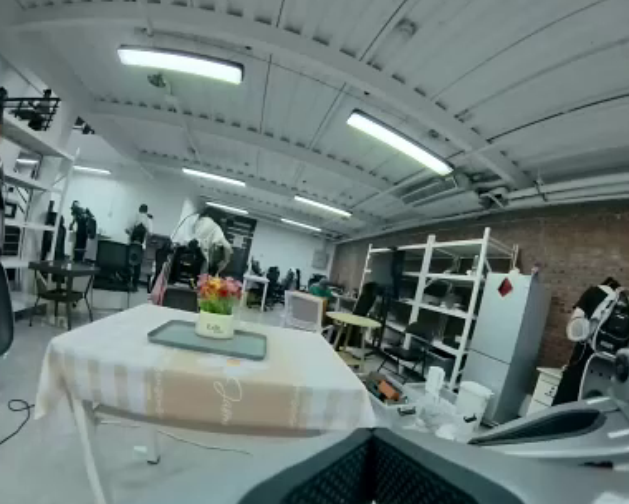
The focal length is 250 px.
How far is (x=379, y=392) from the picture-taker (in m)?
1.67

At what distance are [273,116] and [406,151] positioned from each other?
5.950 feet

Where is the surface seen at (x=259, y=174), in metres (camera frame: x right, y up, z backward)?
(-1.205, 1.669, -5.557)

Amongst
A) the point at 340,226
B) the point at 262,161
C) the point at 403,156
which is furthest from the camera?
the point at 340,226

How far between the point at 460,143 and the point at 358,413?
268.0cm

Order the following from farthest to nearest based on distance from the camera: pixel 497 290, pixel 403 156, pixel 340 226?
pixel 340 226
pixel 403 156
pixel 497 290

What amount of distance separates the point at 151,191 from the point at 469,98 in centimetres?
636.0

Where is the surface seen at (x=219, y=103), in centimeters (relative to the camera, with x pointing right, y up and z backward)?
(-127.1, 195.0, -318.4)

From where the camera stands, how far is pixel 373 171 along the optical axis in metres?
4.04

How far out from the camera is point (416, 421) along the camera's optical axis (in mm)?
1542

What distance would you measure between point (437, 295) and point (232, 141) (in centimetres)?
422.0

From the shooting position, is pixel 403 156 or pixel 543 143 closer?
pixel 543 143

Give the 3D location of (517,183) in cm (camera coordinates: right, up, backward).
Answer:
(233.1, 95.1, -241.8)

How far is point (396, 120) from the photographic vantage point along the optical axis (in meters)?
2.62

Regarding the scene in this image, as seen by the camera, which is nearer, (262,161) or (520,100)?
(520,100)

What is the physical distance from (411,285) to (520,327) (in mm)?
2117

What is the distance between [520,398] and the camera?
172.1cm

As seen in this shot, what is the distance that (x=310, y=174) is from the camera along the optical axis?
494.2 centimetres

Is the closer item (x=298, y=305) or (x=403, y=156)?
(x=298, y=305)

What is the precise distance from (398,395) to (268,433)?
1505mm

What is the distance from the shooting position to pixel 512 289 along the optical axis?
1.89 m

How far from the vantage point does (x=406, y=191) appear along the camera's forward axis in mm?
4112

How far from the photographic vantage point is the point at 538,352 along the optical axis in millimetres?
1819
